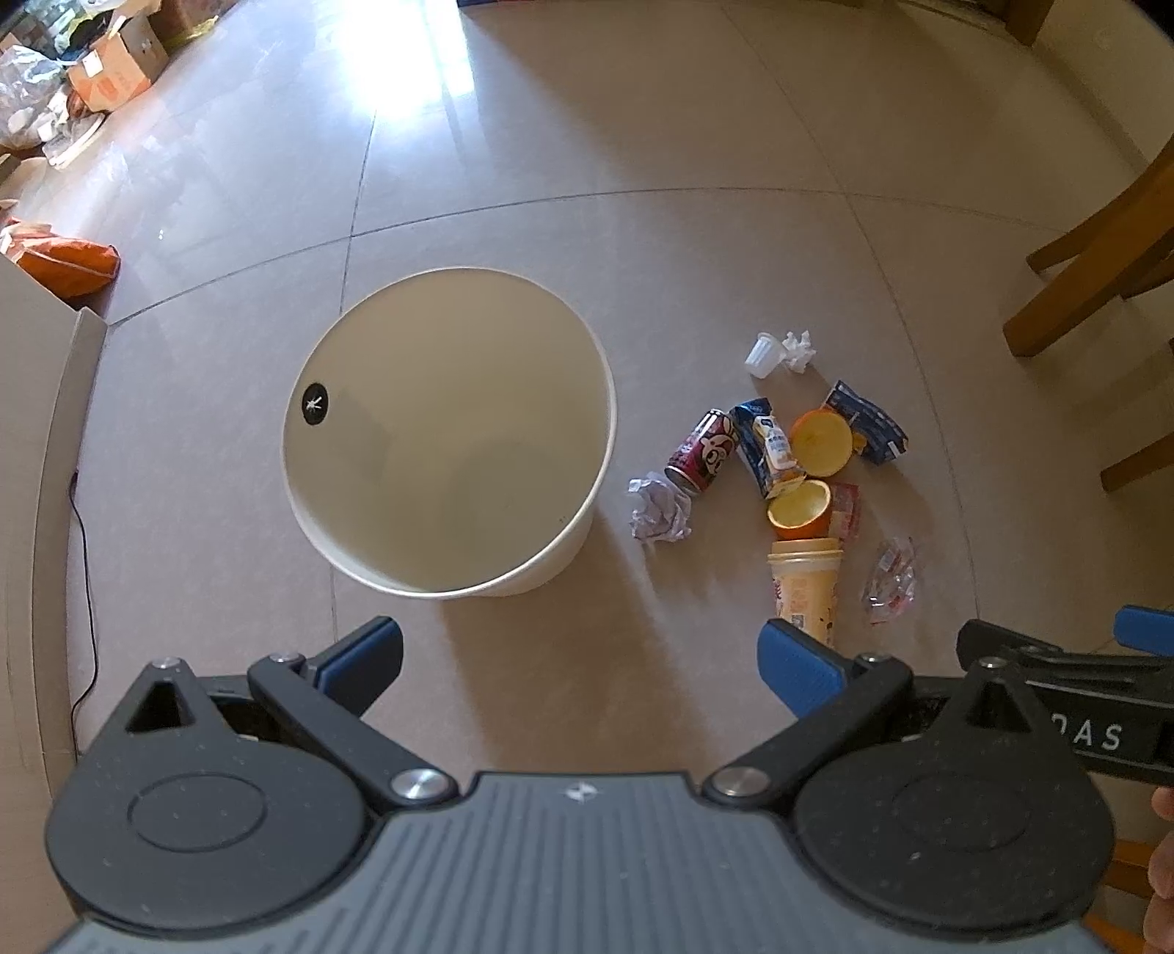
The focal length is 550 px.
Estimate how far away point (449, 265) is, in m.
0.687
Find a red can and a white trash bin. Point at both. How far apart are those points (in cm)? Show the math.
Red can: pixel (698, 459), depth ≈ 55.5 cm
White trash bin: pixel (446, 448), depth ≈ 58.9 cm
Gap across the image ≈ 26.8 cm
Depth gap = 58.9 - 55.5 = 3.4 cm
Straight-line distance = √(gap across the image² + depth gap²) = √(26.8² + 3.4²) = 27.0 cm
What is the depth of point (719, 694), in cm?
54.6
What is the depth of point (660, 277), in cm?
66.8
